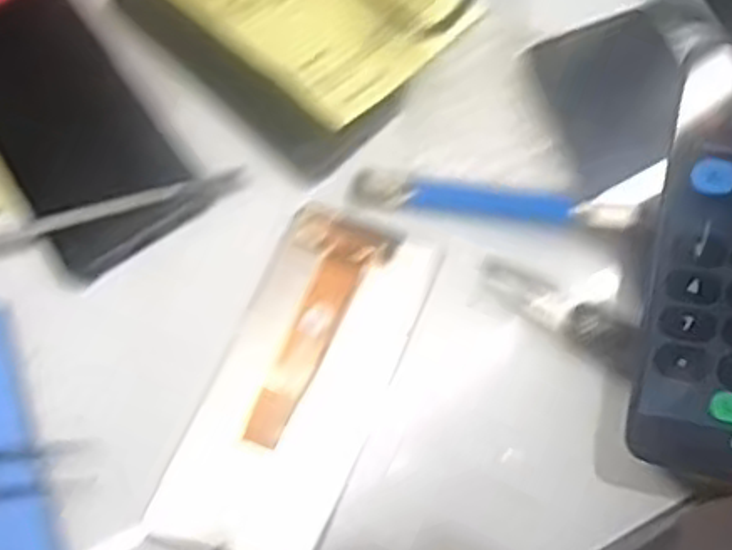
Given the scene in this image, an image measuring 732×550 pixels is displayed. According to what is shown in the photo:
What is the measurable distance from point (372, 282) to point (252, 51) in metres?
0.14

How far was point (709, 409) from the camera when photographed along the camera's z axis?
0.33 metres

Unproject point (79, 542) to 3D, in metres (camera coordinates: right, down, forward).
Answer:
(-0.114, 0.107, 0.412)

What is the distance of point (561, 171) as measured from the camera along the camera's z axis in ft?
1.52

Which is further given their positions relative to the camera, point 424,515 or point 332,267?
point 332,267

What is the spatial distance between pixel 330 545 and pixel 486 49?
244mm

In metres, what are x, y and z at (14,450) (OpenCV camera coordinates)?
(-0.147, 0.073, 0.433)

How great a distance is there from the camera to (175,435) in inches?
17.35

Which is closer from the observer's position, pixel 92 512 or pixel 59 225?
pixel 92 512

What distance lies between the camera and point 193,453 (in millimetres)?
431

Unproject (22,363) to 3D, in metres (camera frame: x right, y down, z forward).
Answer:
(-0.150, 0.038, 0.450)

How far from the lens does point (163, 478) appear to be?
428mm

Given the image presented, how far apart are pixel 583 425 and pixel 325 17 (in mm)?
242

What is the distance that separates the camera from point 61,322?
45.7 centimetres

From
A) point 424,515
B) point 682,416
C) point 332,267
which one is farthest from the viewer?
point 332,267

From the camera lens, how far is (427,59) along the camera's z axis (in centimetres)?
48.4

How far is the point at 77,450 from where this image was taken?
0.43 metres

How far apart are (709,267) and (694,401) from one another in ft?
0.16

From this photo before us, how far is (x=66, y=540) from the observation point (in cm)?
41.3

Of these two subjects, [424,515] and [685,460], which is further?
[424,515]

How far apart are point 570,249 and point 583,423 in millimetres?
78

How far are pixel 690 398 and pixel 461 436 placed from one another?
0.371ft

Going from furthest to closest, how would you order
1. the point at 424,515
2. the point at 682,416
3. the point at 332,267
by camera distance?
the point at 332,267 → the point at 424,515 → the point at 682,416
